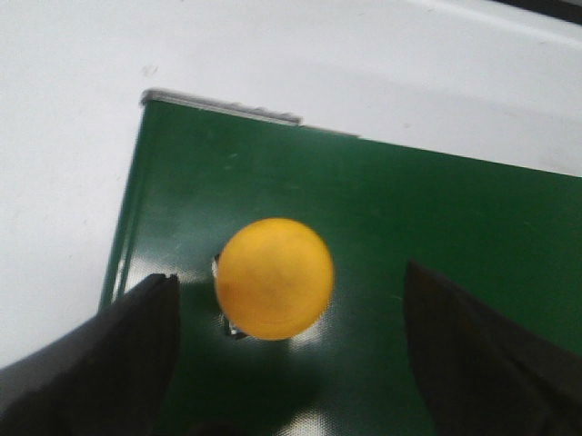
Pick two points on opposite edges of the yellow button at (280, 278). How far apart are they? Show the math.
Physical span ≈ 4.2 cm
Endpoints: (216, 278), (333, 278)
Apparent span = 333 - 216 = 117 px
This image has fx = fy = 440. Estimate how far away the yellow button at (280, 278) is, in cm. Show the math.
Depth = focal length * physical span / apparent span = 440 * 4.2 / 117 = 15.8 cm
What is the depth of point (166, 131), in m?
0.22
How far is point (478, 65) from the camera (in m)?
0.34
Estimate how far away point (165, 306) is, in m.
0.12
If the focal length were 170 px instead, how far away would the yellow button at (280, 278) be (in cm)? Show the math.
Depth = focal length * physical span / apparent span = 170 * 4.2 / 117 = 6.1 cm
